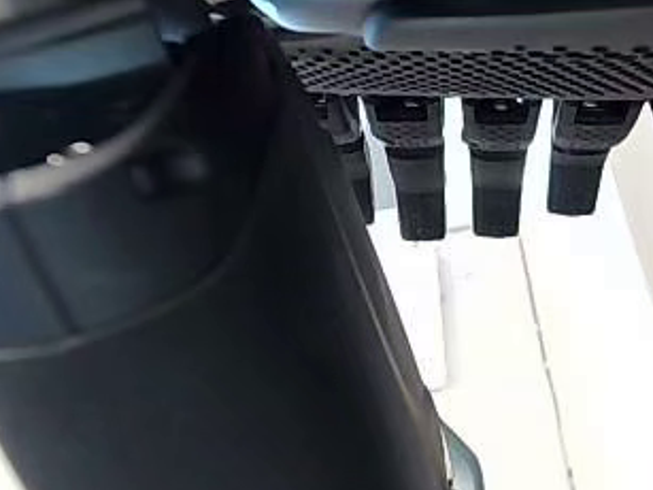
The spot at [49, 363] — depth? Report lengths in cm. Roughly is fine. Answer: 6
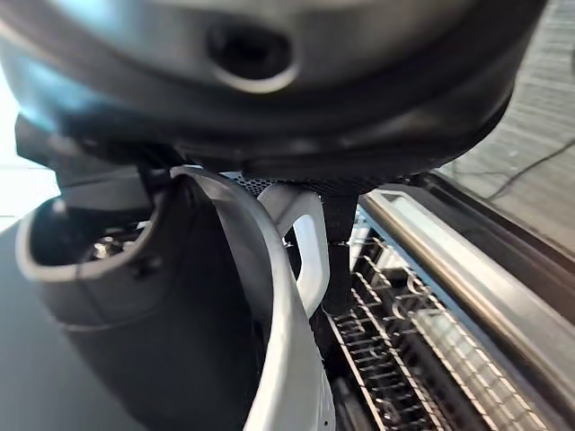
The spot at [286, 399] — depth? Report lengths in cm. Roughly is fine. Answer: 6
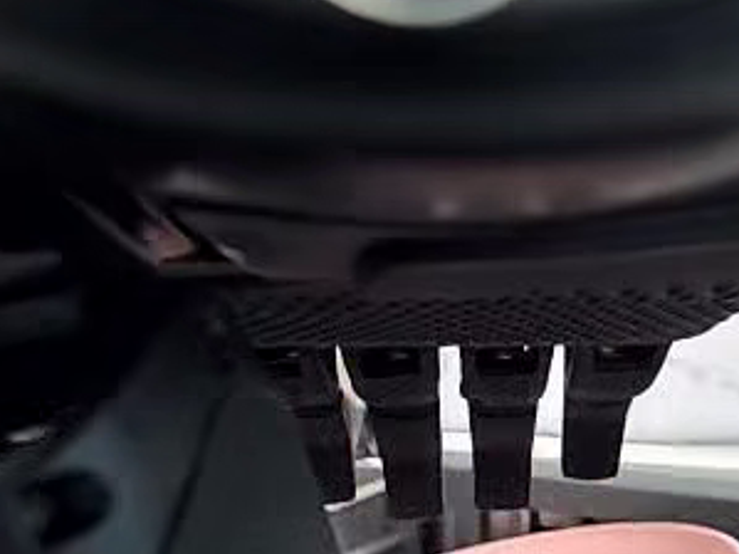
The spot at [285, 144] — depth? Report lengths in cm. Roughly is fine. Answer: 6
